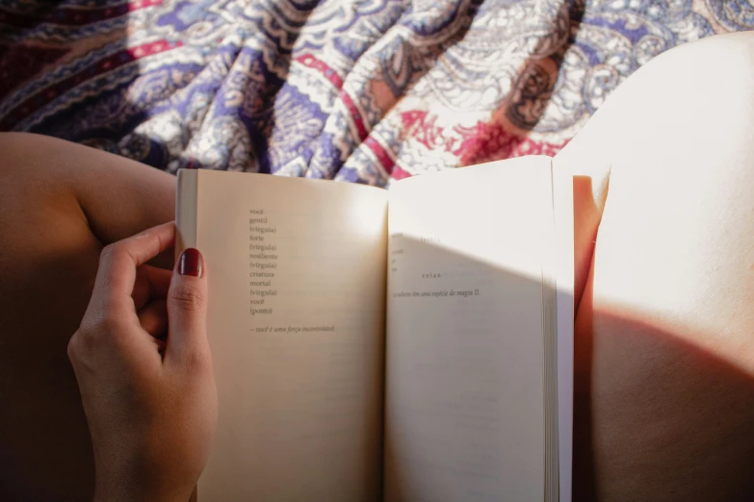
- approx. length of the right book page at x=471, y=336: 19.3 centimetres.
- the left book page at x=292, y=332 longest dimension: 19.7 centimetres.
